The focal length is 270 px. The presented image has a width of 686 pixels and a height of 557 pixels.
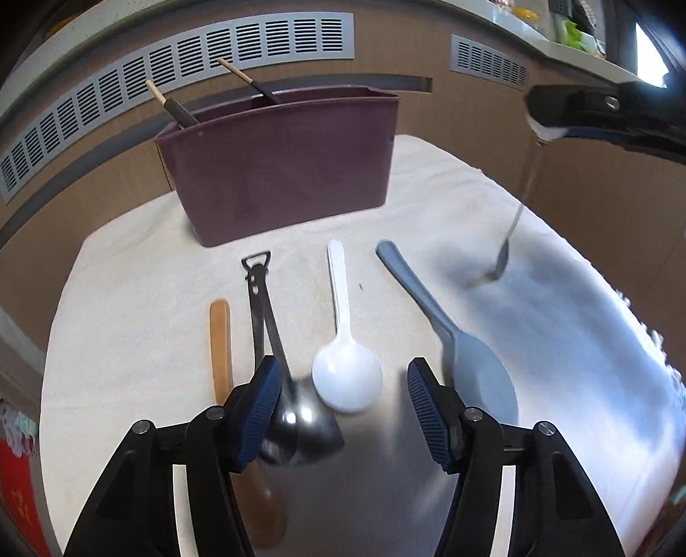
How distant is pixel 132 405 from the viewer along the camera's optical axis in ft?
0.363

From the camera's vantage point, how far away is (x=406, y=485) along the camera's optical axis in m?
0.090

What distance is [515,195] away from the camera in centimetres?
67.6

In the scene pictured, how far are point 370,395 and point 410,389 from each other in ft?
0.065

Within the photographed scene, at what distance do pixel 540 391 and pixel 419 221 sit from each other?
165 millimetres

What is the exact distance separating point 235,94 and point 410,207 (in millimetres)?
270

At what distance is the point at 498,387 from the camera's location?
0.346ft

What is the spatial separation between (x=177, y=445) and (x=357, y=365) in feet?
0.303

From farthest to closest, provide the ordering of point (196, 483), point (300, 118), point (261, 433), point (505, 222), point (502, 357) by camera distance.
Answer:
1. point (505, 222)
2. point (300, 118)
3. point (502, 357)
4. point (261, 433)
5. point (196, 483)

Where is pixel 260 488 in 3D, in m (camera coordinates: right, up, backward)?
(-0.037, -0.093, -0.088)

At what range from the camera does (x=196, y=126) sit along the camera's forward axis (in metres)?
0.134

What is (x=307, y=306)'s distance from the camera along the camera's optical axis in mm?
163

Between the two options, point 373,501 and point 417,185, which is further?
point 417,185

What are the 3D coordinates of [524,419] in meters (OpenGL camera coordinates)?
(0.098, -0.074, -0.104)

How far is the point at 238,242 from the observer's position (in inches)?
8.30

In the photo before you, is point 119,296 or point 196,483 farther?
point 119,296

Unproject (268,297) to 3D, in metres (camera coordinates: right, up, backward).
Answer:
(-0.048, -0.012, -0.168)

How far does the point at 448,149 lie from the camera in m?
0.468

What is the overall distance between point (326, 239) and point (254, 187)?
0.228 feet

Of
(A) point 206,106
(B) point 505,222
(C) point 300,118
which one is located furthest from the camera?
(A) point 206,106

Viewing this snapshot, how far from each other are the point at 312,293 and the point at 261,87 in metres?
0.184

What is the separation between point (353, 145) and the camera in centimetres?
18.7
